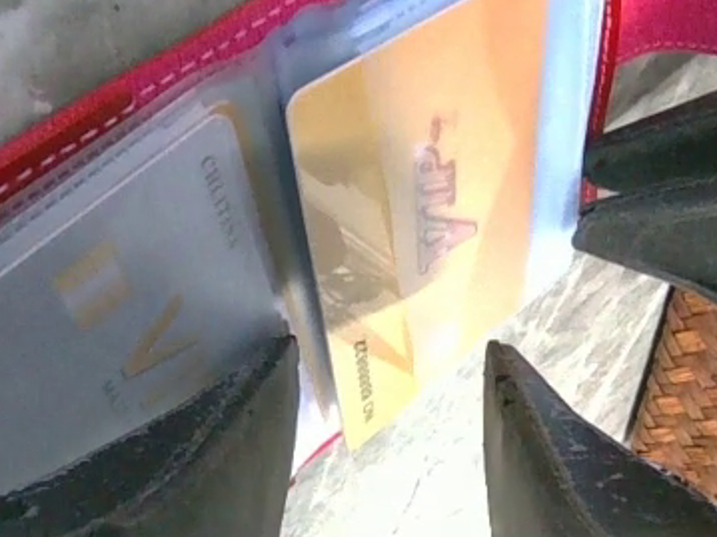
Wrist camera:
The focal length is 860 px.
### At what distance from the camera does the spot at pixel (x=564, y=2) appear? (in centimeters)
About 14.8 centimeters

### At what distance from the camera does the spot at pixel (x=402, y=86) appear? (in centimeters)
About 13.0 centimeters

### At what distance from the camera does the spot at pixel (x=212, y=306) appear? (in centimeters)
About 13.0 centimeters

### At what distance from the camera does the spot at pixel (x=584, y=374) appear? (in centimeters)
About 28.9 centimeters

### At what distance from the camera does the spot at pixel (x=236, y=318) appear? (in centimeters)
About 13.5 centimeters

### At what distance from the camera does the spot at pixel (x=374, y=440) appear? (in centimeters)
About 20.6 centimeters

